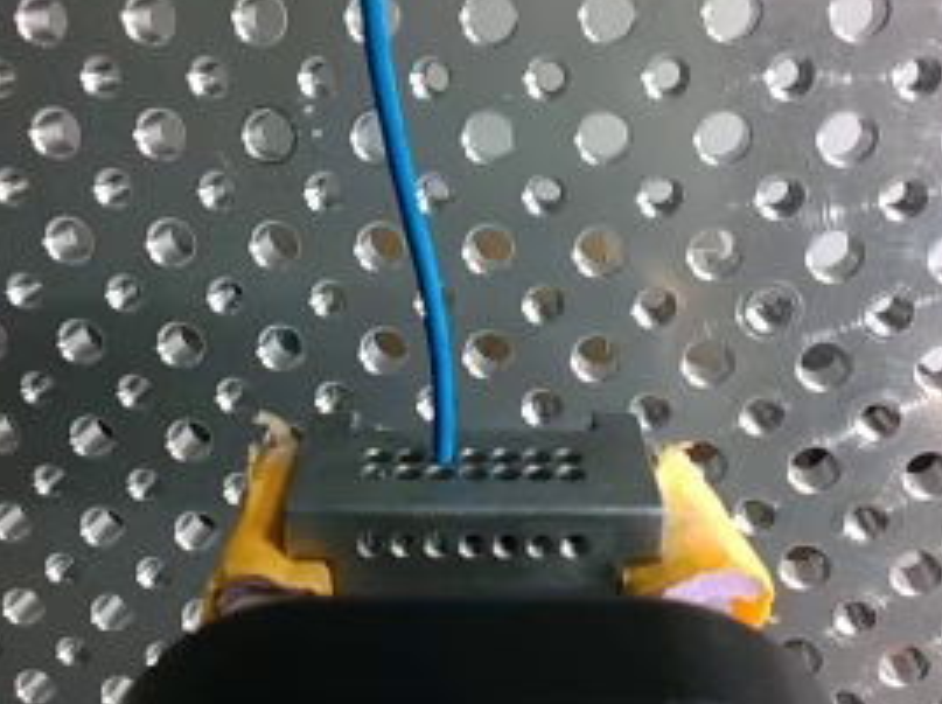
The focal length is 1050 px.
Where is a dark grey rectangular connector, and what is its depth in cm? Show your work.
Position in the image: (527, 520)
Edges: (288, 508), (659, 503)
Apparent size = sqrt((659 - 288)^2 + (508 - 503)^2) = 371 px
True size ≈ 4.3 cm
Distance = focal length * true size / apparent size = 1050 * 4.3 / 371 = 12.2 cm
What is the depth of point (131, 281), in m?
0.205
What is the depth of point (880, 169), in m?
0.179
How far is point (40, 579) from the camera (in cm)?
22.5
